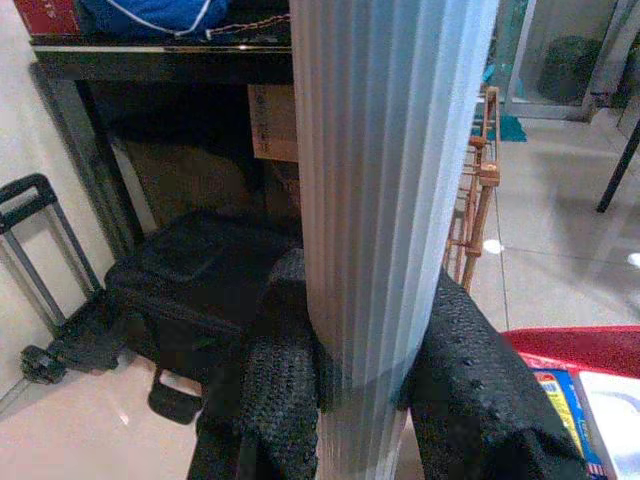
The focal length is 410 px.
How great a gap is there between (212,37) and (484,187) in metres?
0.622

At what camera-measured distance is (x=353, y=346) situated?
0.064 meters

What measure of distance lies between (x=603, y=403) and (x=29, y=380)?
1.184 m

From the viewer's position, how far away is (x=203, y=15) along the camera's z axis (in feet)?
2.636

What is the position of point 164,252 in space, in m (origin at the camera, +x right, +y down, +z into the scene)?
(-0.390, 0.035, 1.014)

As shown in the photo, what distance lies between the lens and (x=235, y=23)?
3.017 ft

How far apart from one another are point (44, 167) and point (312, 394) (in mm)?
1151

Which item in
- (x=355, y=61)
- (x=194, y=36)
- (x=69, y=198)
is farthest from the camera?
(x=69, y=198)

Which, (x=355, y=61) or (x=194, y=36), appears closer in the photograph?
(x=355, y=61)

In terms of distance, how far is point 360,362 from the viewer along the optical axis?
0.217ft

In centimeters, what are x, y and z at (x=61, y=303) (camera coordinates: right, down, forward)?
(-68.8, 17.2, 107.8)

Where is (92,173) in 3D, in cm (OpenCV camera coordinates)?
(-59.9, -17.0, 106.6)

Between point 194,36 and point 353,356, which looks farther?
point 194,36

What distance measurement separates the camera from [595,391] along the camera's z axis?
52.2cm

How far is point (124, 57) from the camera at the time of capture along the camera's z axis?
0.848m

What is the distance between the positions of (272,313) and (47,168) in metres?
1.141

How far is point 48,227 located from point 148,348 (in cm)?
39.9

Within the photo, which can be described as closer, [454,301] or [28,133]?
[454,301]

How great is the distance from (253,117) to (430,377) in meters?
0.931

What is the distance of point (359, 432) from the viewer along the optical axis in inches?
3.23

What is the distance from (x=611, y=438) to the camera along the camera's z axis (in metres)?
0.476

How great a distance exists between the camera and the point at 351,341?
0.064 meters

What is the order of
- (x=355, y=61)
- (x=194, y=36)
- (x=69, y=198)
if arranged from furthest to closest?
(x=69, y=198) → (x=194, y=36) → (x=355, y=61)
